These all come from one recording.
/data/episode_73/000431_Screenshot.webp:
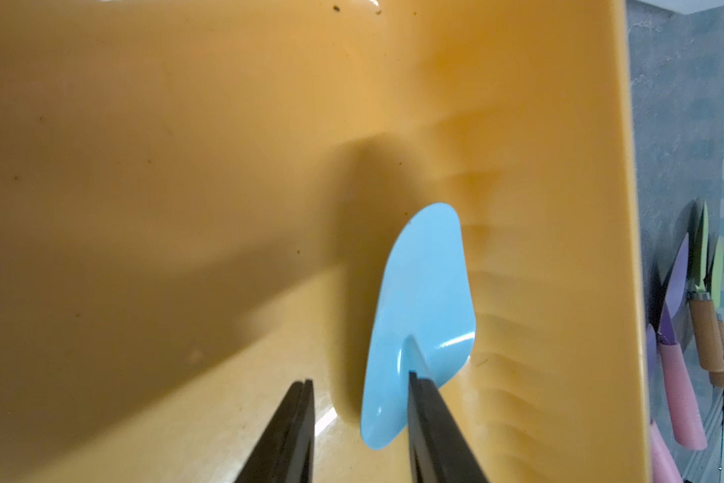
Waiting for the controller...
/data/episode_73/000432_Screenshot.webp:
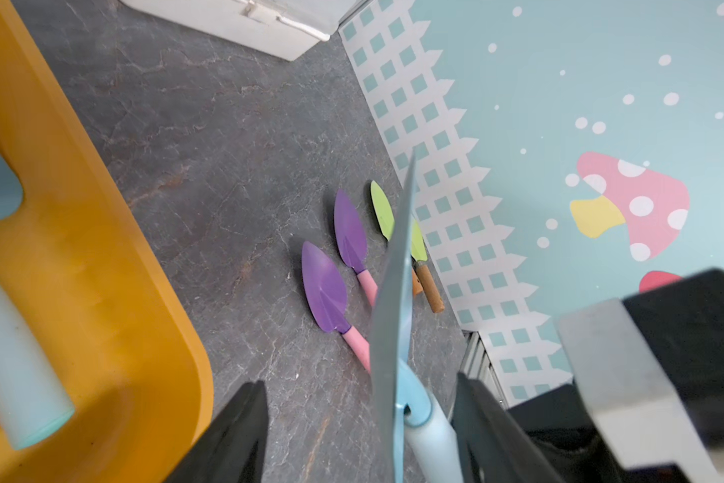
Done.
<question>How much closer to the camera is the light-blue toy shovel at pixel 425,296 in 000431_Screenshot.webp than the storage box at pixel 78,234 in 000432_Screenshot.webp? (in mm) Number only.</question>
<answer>65</answer>
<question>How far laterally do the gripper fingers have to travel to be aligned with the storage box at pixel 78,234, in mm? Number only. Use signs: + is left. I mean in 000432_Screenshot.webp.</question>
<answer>+166</answer>
